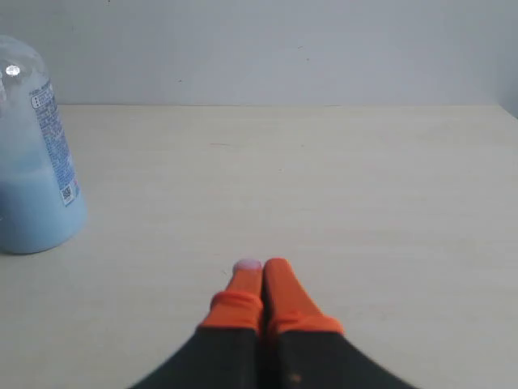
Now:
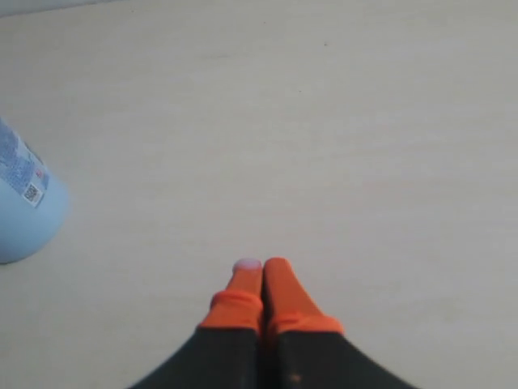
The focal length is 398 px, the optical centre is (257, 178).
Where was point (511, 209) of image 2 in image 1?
[436, 251]
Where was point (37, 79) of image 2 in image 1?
[74, 144]
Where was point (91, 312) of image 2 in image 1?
[89, 293]
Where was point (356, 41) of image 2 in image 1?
[325, 145]
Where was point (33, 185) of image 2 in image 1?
[70, 188]
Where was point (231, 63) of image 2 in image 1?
[230, 149]
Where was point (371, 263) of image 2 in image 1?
[326, 277]
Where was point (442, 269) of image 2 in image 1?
[381, 284]
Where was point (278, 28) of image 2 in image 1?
[268, 133]
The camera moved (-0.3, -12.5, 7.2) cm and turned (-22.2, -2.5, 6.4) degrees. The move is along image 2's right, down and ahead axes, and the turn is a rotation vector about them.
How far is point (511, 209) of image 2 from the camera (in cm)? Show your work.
Match in image 1: (436, 251)
Lens distortion: small
Corrected for the turn = (436, 251) rotated by (22.2, 2.5, -6.4) degrees = (459, 73)
Parallax in y = 73 - 209 = -136 px
Pixels from centre = 73 - 178 = -105 px
Depth = (focal length * move down - pixels from centre * move ahead) / parallax = (398 * (-12.5) - (-105) * 7.2) / (-136) = (-4975 - (-756)) / (-136) = -4219 / (-136) = 31.0 cm
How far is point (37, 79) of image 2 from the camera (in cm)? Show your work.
Match in image 1: (74, 144)
Lens distortion: small
Corrected for the turn = (74, 144) rotated by (22.2, 2.5, -6.4) degrees = (65, 0)
Parallax in y = 0 - 79 = -79 px
Pixels from centre = 0 - 178 = -178 px
Depth = (focal length * move down - pixels from centre * move ahead) / parallax = (398 * (-12.5) - (-178) * 7.2) / (-79) = (-4975 - (-1281.6)) / (-79) = -3693.4 / (-79) = 46.8 cm
